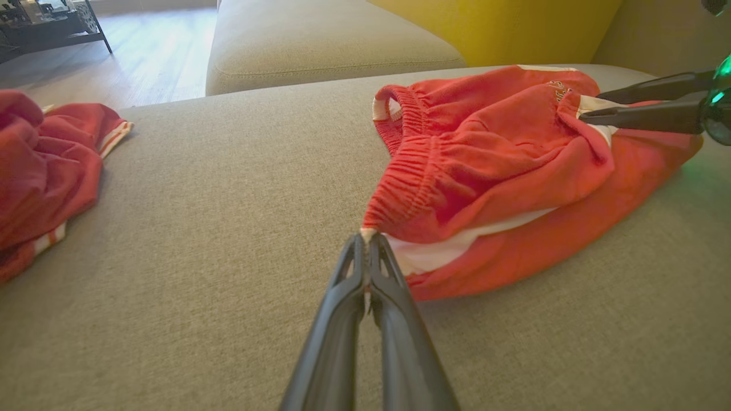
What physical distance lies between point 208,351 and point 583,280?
19.8cm

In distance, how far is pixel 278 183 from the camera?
195 millimetres

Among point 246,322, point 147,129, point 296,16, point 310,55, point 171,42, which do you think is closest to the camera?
point 246,322

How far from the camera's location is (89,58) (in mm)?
1579

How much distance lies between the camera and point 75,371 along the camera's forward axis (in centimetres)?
11.3

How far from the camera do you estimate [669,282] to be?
0.160 metres

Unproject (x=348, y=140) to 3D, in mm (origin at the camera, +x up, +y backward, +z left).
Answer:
(65, -235, 15)

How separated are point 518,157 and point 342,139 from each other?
0.446ft

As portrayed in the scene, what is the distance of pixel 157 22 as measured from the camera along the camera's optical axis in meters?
2.265

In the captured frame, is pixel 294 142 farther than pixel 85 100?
No

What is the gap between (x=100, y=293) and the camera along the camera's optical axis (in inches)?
5.37

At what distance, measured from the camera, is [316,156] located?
218 millimetres

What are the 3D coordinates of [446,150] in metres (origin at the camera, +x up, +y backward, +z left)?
(0.037, -0.153, -0.044)

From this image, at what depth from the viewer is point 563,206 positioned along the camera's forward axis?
17.1 centimetres

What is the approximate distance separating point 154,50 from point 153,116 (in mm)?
2038

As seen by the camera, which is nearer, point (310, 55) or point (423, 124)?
point (423, 124)

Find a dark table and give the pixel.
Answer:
(52,36)

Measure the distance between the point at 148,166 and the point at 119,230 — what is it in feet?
0.222
